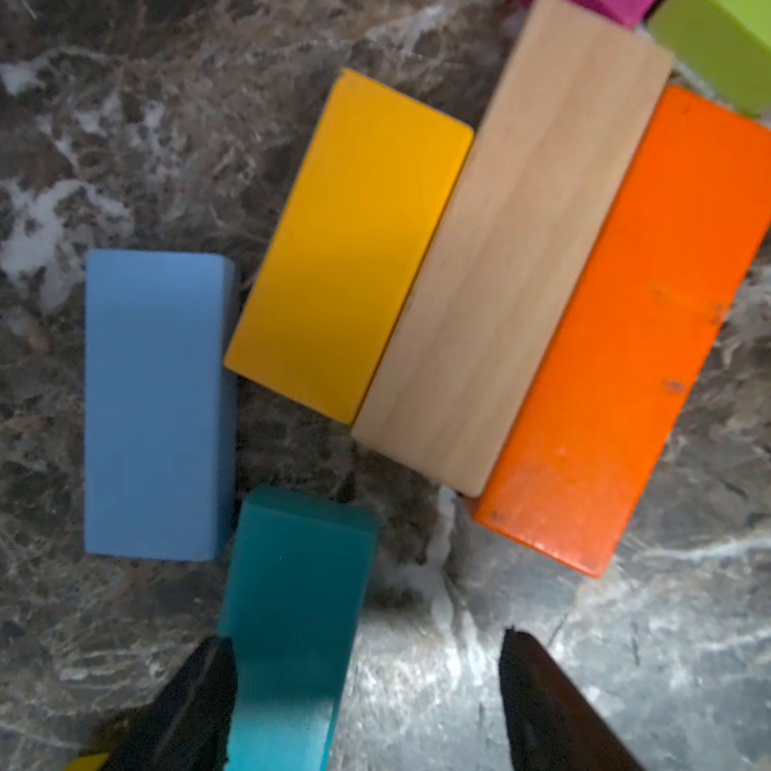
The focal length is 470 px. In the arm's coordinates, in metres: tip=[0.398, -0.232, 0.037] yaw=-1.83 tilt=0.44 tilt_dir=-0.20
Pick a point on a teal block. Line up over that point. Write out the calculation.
Teal block: pixel (292, 618)
Spot straight below the gripper: (360, 642)
Error right in the image ≈ -0.014 m
Error up in the image ≈ 0.005 m
Image right, in the arm's axes = (cos(yaw), sin(yaw)) = (cos(-1.83), sin(-1.83)) = (-0.256, -0.967)
Image up, in the arm's axes = (-sin(yaw), cos(yaw)) = (0.967, -0.256)
Move = error right × image right + error up × image up = -0.014 × (-0.256, -0.967) + 0.005 × (0.967, -0.256) = (0.008, 0.012) m
Goal = tip + move = (0.398, -0.232) + (0.008, 0.012) = (0.406, -0.220) m
Length of the move = √(0.008² + 0.012²) = 0.014 m
Lined up before moving (within 0.02 m)? 0.014 < 0.02, so yes
